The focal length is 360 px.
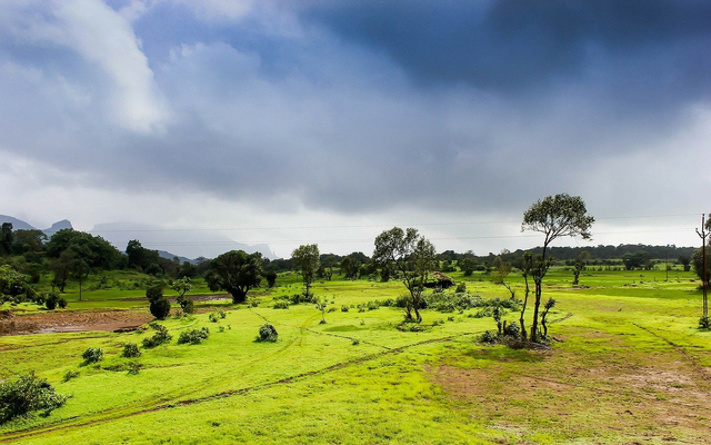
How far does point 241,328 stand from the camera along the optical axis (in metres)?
31.5

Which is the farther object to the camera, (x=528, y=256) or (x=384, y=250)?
(x=384, y=250)

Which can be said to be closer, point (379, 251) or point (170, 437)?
point (170, 437)

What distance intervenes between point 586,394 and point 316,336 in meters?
18.9

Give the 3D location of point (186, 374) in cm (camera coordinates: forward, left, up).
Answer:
(1919, 914, -818)

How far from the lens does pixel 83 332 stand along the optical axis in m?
35.8

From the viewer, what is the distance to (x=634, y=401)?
15.3m

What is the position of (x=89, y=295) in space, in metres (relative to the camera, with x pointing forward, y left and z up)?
(79.50, 59.50, -16.27)

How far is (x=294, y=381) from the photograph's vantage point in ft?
59.2

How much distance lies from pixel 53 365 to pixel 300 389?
17.9m

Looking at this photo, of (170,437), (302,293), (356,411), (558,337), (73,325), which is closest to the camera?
(170,437)

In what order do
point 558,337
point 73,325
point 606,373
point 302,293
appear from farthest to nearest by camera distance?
point 302,293, point 73,325, point 558,337, point 606,373

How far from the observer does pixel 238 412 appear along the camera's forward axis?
13875mm

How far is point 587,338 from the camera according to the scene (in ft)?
91.9

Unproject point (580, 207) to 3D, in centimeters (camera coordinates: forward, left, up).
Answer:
(2653, -1679, 112)

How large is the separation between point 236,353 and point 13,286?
175 ft

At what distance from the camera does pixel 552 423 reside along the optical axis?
13102mm

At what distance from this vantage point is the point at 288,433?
1197 centimetres

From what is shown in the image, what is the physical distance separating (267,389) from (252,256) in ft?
166

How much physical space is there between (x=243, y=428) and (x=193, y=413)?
9.60ft

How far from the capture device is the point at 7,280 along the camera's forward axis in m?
37.8

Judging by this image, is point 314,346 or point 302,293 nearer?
point 314,346

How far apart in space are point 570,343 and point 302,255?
149 ft
